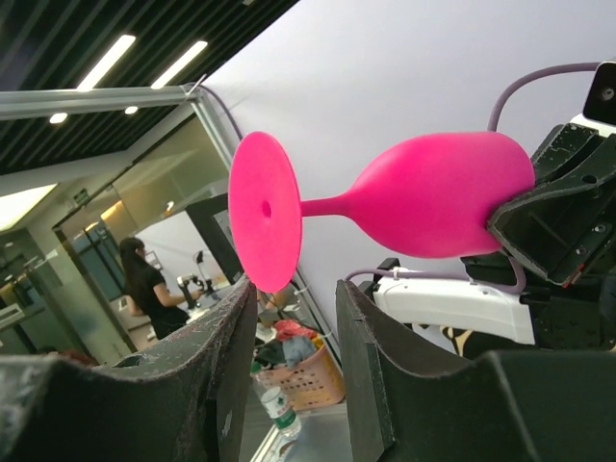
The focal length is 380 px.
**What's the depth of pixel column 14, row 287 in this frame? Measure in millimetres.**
4741 millimetres

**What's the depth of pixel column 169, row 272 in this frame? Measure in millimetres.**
3999 millimetres

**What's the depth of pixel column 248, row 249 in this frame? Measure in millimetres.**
193 millimetres

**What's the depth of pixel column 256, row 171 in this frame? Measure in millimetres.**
175 millimetres

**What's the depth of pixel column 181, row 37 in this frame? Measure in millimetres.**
3026 millimetres

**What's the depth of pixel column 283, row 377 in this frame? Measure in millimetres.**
1067 millimetres

